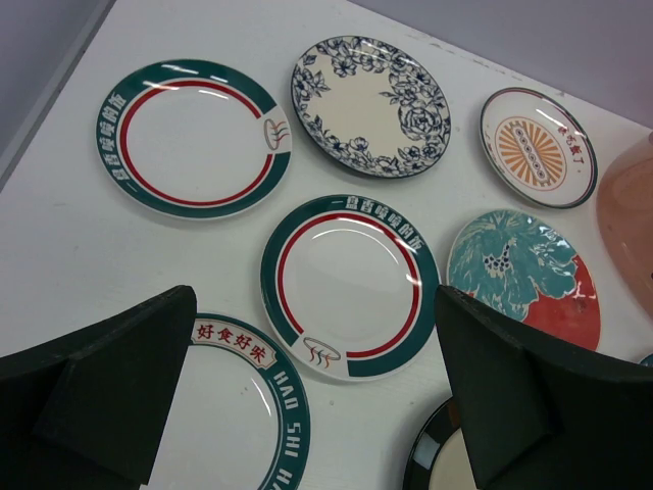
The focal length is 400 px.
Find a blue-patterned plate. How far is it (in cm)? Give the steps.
Pixel: (365, 101)
Opposite edges: (300, 59), (442, 154)
Span in pixels = sqrt((442 - 300)**2 + (154 - 59)**2) = 171 px
True span ~ 21.7 cm
Distance from the camera = focal length * true span / span in pixels = 400 * 21.7 / 171 = 50.8 cm
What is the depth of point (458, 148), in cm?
54.1
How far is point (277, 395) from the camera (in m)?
0.365
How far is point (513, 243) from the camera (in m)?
0.500
